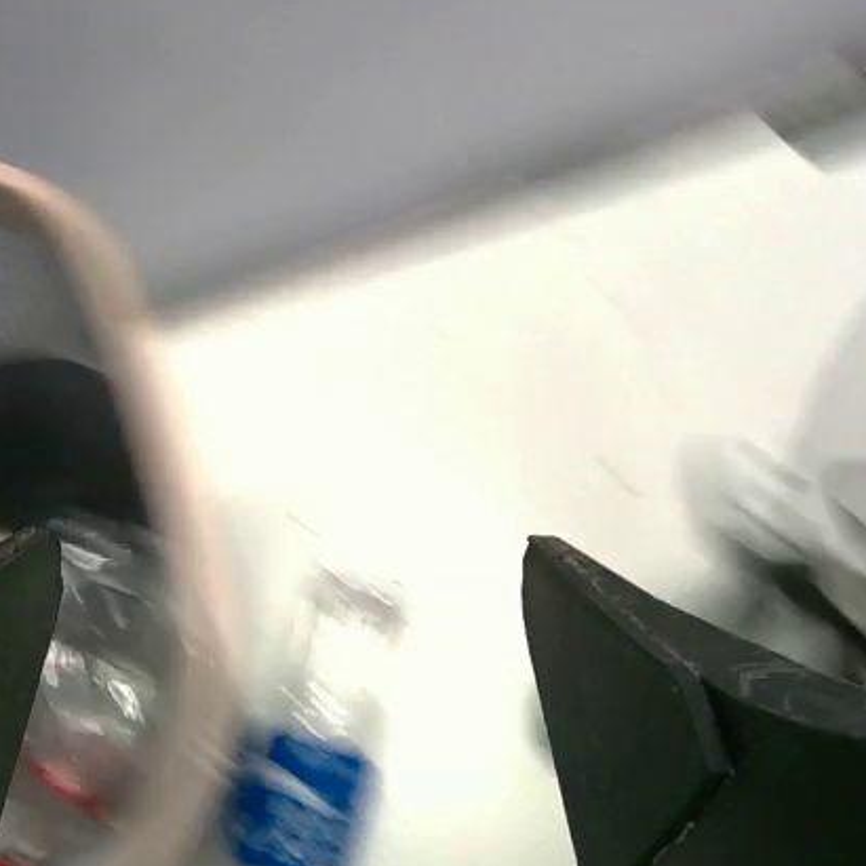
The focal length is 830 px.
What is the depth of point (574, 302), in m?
0.59
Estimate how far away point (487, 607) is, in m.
0.51
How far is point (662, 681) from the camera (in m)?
0.09
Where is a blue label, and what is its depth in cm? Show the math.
Pixel: (302, 786)
Opposite edges: (233, 792), (355, 827)
Span in the image = sqrt((355 - 233)^2 + (827 - 792)^2) = 127 px
True span ≈ 6.3 cm
Depth = focal length * true span / span in the image = 830 * 6.3 / 127 = 41.2 cm
